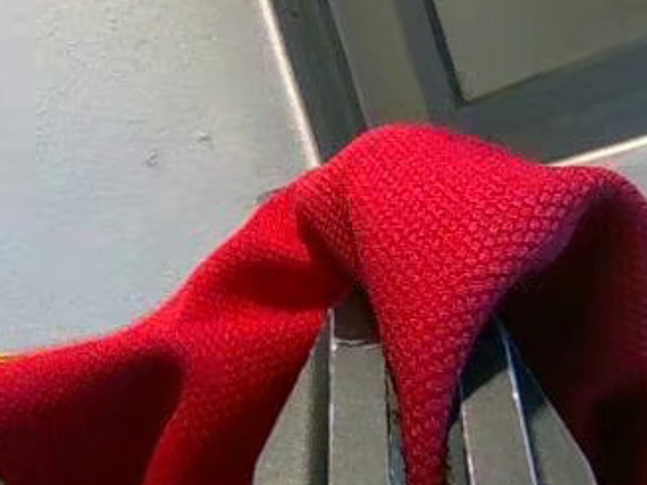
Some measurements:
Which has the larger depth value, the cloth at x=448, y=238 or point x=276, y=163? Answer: Point x=276, y=163.
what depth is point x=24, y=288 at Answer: Approximately 0.481 m.
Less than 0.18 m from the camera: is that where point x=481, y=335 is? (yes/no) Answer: Yes.
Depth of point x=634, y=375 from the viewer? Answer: Approximately 0.096 m.
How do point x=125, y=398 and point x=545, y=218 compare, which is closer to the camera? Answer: Point x=545, y=218.
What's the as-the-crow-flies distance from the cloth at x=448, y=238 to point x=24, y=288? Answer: Approximately 0.444 m.
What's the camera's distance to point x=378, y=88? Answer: Approximately 0.669 m.
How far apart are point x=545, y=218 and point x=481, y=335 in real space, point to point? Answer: Approximately 0.013 m.
